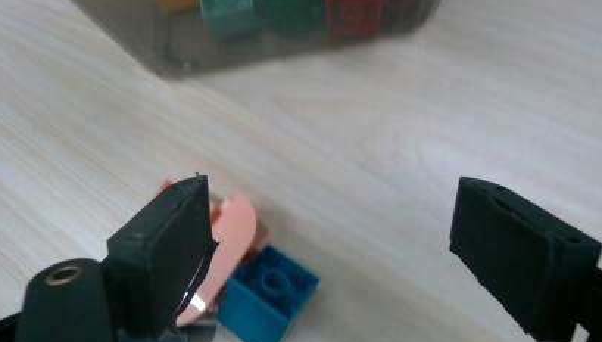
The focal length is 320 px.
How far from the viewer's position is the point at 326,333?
0.500 feet

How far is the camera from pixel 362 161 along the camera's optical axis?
18.1 centimetres

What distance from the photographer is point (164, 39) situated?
176 mm

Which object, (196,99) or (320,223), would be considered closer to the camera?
(320,223)

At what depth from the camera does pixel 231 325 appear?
0.467 feet

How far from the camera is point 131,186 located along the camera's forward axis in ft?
0.625

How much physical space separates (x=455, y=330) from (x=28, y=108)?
0.294 meters

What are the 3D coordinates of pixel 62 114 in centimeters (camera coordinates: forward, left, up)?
(21.5, 16.1, 3.8)

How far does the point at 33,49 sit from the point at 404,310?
1.010ft

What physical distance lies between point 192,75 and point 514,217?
0.200 m

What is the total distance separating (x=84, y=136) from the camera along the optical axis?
0.207 metres

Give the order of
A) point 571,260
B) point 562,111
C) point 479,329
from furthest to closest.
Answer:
point 562,111 > point 479,329 > point 571,260

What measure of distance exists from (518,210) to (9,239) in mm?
251

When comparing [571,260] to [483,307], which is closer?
[571,260]

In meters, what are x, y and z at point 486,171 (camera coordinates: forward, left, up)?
(0.171, -0.100, 0.000)

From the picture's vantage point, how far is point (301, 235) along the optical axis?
0.558ft

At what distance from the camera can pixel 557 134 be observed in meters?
0.174

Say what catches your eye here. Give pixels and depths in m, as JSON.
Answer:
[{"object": "orange brick", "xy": [234, 233], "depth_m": 0.141}, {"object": "blue brick", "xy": [267, 295], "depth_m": 0.139}, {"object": "bin", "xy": [174, 50], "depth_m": 0.186}]
